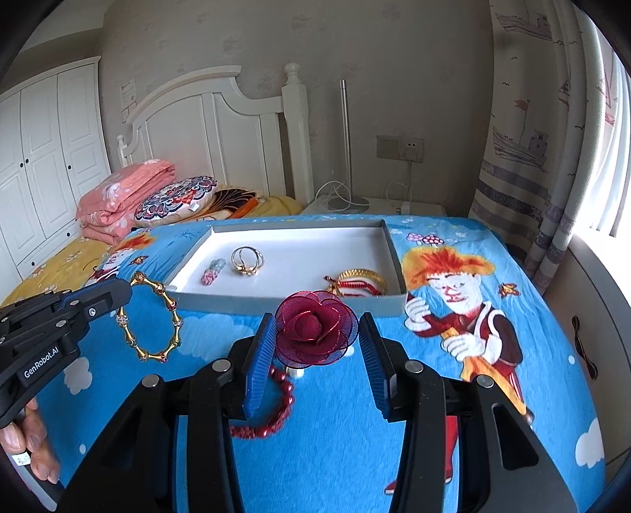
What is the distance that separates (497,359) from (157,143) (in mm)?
1660

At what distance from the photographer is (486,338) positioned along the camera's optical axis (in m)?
0.20

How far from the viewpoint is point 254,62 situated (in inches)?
29.11

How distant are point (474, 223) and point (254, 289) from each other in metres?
0.42

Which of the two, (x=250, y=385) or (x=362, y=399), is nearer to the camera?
(x=250, y=385)

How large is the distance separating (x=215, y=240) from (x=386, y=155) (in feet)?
2.30

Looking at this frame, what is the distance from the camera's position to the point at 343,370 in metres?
0.20

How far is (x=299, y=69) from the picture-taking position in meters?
0.71

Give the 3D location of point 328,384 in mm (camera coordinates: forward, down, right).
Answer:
(188, 104, 10)

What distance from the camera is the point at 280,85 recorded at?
2.550ft

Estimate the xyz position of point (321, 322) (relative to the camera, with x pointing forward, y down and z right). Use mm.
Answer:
(113, 29, 2)

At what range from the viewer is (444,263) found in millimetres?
312

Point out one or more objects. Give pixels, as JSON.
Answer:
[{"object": "red mesh rose", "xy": [316, 334]}]

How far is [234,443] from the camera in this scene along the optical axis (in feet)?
0.47

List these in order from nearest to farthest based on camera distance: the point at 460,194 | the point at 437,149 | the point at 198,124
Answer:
1. the point at 437,149
2. the point at 460,194
3. the point at 198,124

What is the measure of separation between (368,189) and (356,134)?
22.3 cm

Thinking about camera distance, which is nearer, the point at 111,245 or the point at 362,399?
the point at 362,399

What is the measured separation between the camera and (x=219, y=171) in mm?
1055
